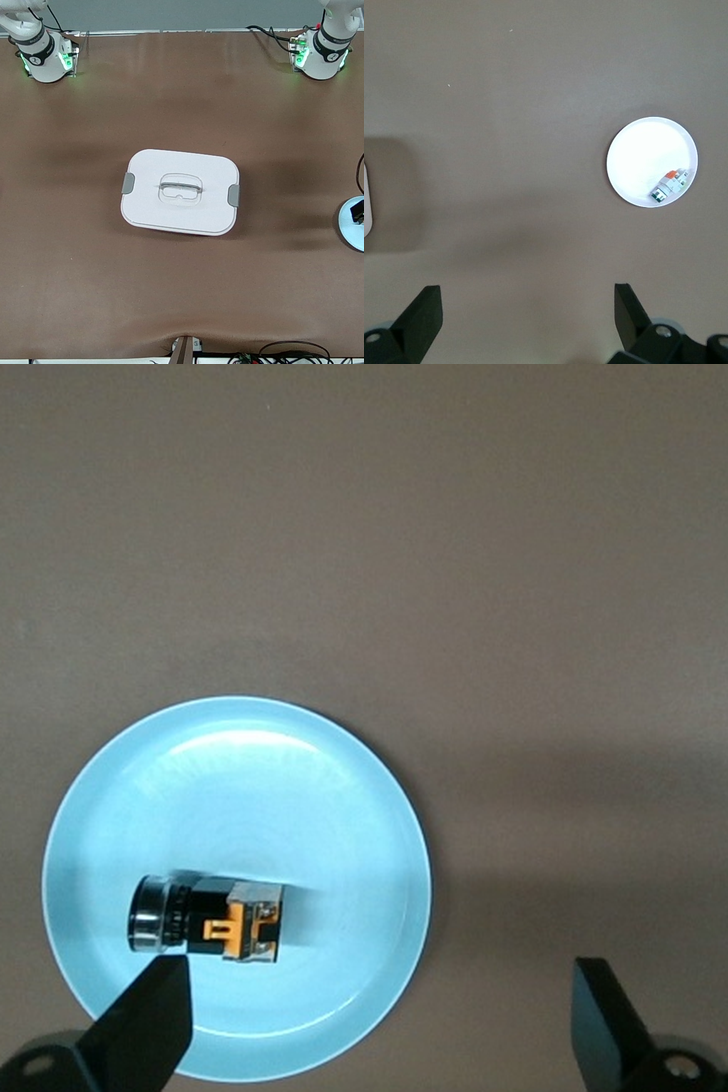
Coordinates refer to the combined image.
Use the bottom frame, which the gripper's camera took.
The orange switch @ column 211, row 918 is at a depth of 295 mm.
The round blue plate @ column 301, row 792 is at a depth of 324 mm.
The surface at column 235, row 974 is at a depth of 328 mm.
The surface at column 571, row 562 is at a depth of 318 mm.
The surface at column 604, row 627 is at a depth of 316 mm.
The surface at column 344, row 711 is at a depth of 328 mm.
